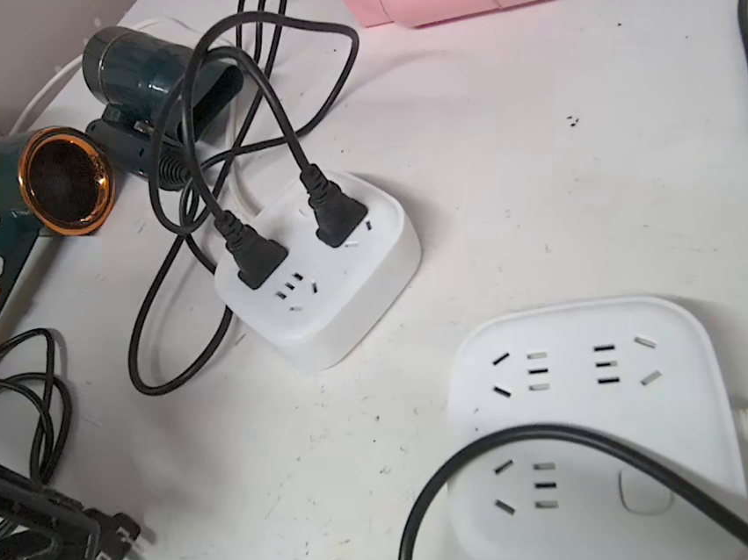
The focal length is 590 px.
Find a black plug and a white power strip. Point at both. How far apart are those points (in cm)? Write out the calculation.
Black plug: at (257, 252), depth ≈ 31.2 cm
White power strip: at (322, 299), depth ≈ 29.5 cm
Offset across the image ≈ 4.3 cm
Depth offset = 31.2 − 29.5 = 1.7 cm
Distance = √(offset across the image² + depth offset²) = √(4.3² + 1.7²) = 4.6 cm
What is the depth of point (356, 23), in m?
0.479
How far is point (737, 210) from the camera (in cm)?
26.6
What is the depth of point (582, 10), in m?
0.379
